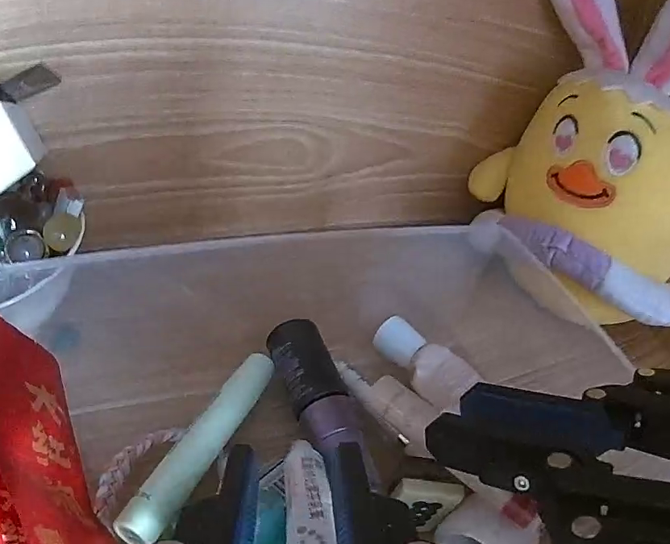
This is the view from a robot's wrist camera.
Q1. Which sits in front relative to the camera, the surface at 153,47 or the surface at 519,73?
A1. surface at 153,47

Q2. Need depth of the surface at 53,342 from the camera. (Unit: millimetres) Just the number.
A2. 182

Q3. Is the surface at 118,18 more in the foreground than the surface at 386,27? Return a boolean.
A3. true

